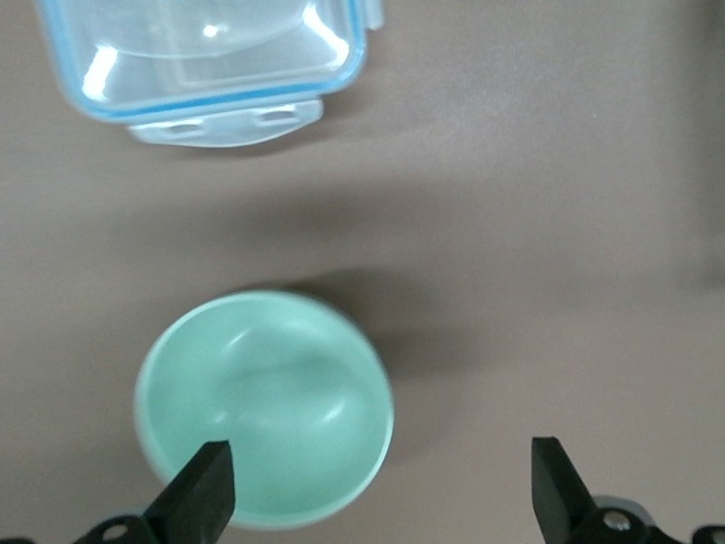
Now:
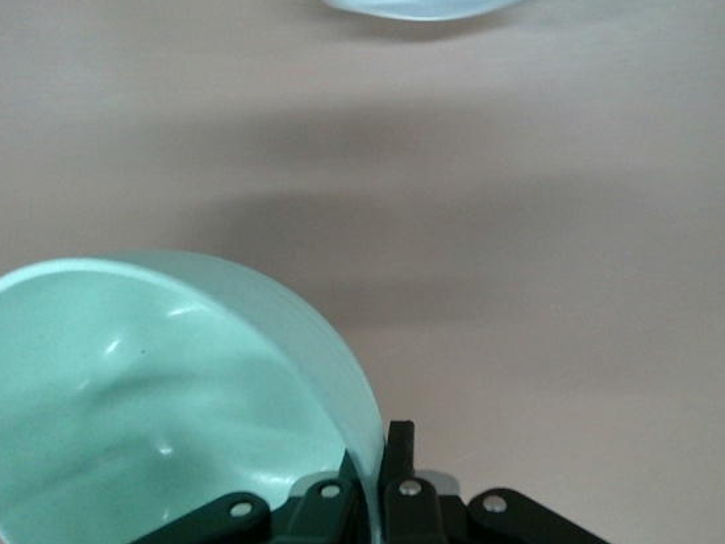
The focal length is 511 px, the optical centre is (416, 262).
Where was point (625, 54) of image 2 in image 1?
[431, 156]
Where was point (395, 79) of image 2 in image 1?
[228, 193]
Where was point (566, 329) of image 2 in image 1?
[424, 409]
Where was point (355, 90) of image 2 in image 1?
[193, 205]
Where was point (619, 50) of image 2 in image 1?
[425, 153]
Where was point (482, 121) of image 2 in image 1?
[313, 224]
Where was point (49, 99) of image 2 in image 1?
out of view
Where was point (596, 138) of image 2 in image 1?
[419, 230]
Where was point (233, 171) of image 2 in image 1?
[85, 288]
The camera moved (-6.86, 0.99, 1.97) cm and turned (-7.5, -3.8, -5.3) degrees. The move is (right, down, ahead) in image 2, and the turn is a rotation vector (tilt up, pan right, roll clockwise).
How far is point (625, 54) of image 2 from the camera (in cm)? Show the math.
Same point in image 1: (431, 156)
Lens distortion: small
Corrected for the turn = (431, 156) rotated by (7.5, 3.8, 5.3) degrees = (480, 87)
Parallax in x = 480 − 625 = -145 px
Pixels from centre = 480 − 416 = 64 px
Depth = (focal length × move right − pixels from centre × move ahead) / parallax = (511 × (-6.86) − 64 × 1.97) / (-145) = (-3505.46 − 126.08) / (-145) = -3631.54 / (-145) = 25.0 cm
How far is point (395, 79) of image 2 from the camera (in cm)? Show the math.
Same point in image 1: (228, 193)
Lens distortion: small
Corrected for the turn = (228, 193) rotated by (7.5, 3.8, 5.3) degrees = (271, 110)
Parallax in x = 271 − 395 = -124 px
Pixels from centre = 271 − 416 = -145 px
Depth = (focal length × move right − pixels from centre × move ahead) / parallax = (511 × (-6.86) − (-145) × 1.97) / (-124) = (-3505.46 − (-285.65)) / (-124) = -3219.81 / (-124) = 26.0 cm
